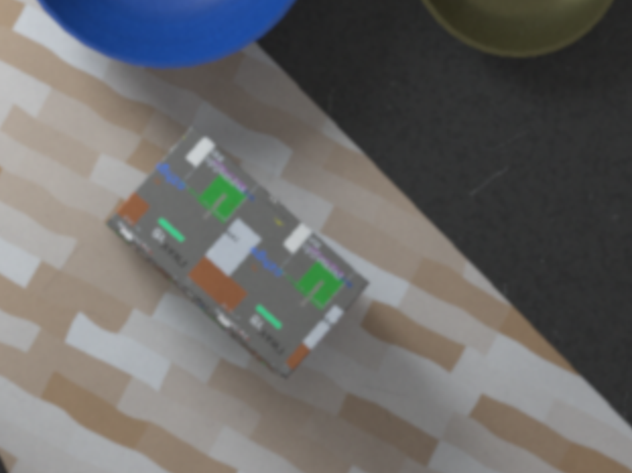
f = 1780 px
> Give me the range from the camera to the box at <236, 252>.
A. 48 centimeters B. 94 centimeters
B.
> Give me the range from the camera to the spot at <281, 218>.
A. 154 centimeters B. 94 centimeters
B.
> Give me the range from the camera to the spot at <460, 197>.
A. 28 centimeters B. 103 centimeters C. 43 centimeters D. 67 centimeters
B.
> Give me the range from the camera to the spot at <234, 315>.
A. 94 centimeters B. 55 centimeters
A.
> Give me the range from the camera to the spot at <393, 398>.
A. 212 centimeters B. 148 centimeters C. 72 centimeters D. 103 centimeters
D.
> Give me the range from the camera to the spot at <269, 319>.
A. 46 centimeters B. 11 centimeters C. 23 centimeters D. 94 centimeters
D.
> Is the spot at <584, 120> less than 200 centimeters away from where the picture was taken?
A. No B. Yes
B.
